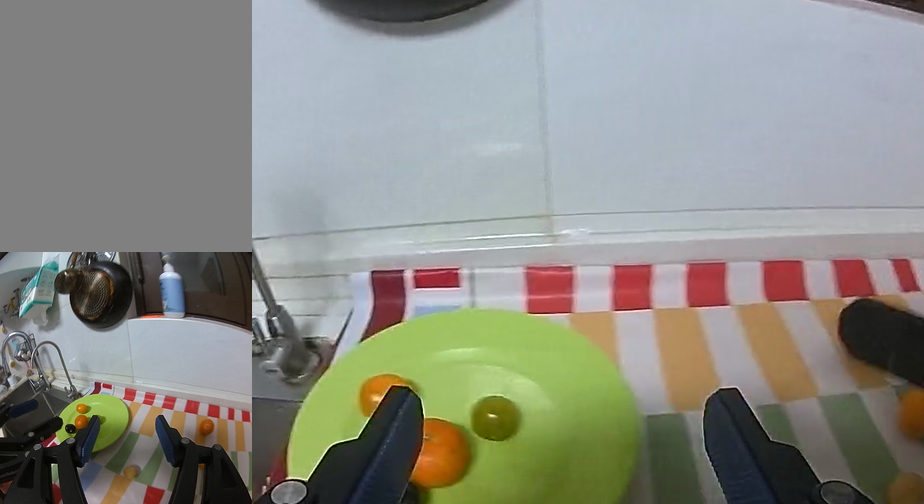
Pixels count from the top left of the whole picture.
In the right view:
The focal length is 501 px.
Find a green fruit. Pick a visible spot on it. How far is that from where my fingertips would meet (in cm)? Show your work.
Where the fingertips would meet: pixel (562, 397), depth ≈ 13.1 cm
Green fruit: pixel (495, 416), depth ≈ 28.8 cm
Ahead = object depth - fingertip depth = 28.8 - 13.1 = 15.7 cm
Right of the fingertips ≈ -4.0 cm
Down from the fingertips ≈ 5.5 cm
Distance = sqrt(ahead^2 + right^2 + down^2) = sqrt(15.7^2 + (-4.0)^2 + 5.5^2) = 17.1 cm
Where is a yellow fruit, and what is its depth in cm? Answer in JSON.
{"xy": [908, 492], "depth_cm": 21.9}
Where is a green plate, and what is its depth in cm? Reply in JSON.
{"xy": [569, 446], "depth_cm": 28.8}
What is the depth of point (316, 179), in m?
0.386
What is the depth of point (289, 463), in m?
0.257
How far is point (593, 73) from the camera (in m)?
0.347
